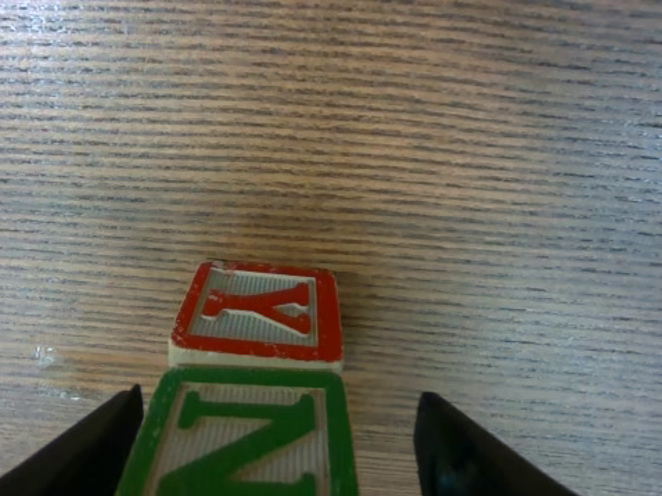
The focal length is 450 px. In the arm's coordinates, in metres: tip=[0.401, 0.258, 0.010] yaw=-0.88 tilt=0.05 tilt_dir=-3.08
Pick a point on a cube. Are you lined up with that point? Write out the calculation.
Cube: pixel (244, 437)
Spot straight below the gripper: (280, 350)
Gap right in the image ≈ -0.004 m
Gap up in the image ≈ 0.024 m (as if seen from straight overhead; perspective puts the point's pixel below the landing spot)
Image right, in the arm's axes = (cos(yaw), sin(yaw)) = (cos(-0.88), sin(-0.88)) = (0.637, -0.771)
Image up, in the arm's axes = (-sin(yaw), cos(yaw)) = (0.771, 0.637)
Move = gap right * image right + gap up * image up = -0.004 * (0.637, -0.771) + 0.024 * (0.771, 0.637) = (0.016, 0.018) m
Target = tip + move = (0.401, 0.258) + (0.016, 0.018) = (0.417, 0.276) m
Length of the move = sqrt(0.016^2 + 0.018^2) = 0.024 m
Lined up (within 0.02 m)? 0.024 >= 0.02, so no
